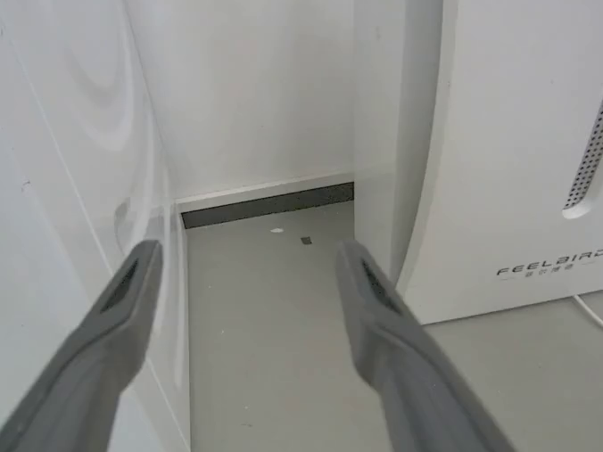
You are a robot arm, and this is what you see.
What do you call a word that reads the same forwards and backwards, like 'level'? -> It's called a palindrome.
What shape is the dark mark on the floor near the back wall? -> Roughly square
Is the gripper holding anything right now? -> No, the fingers are open with nothing between them but a view of the floor.
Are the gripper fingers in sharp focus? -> No, they're a bit blurry
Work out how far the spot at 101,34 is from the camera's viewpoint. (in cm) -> Looks like 43.0 centimeters.
